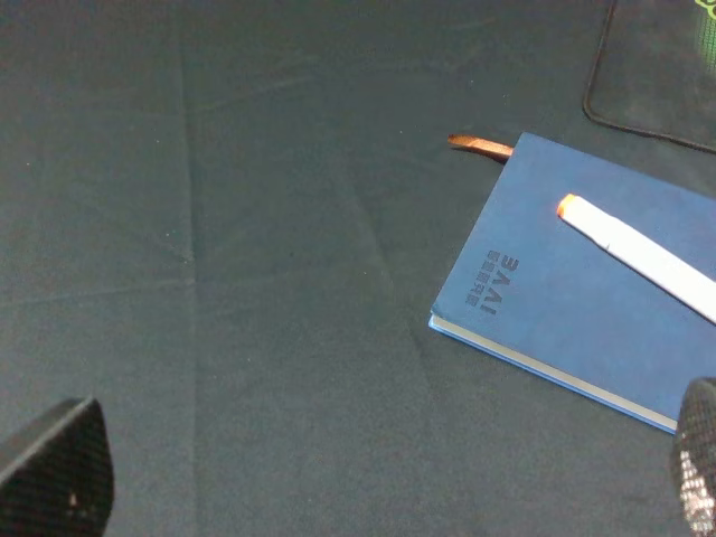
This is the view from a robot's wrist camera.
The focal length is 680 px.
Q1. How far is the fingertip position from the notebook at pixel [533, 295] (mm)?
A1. About 274 mm.

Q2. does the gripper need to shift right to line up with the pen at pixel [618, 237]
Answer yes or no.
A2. Yes.

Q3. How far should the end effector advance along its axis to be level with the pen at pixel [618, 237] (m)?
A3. About 0.263 m.

